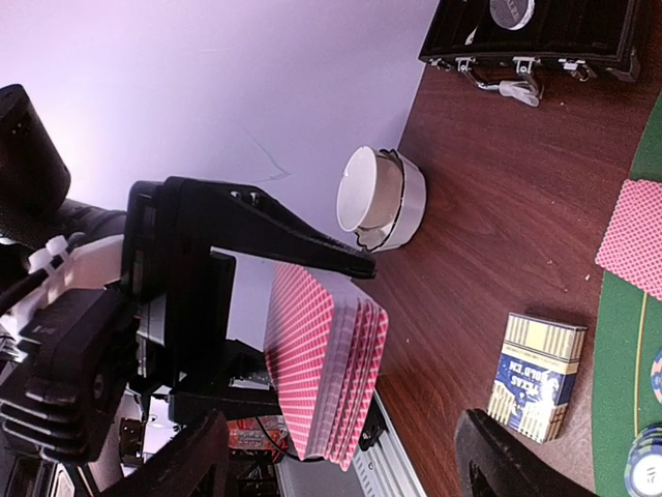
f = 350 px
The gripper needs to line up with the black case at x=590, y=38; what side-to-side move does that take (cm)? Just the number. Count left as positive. -19
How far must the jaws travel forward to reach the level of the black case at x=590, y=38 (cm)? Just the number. 17
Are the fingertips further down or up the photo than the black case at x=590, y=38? down
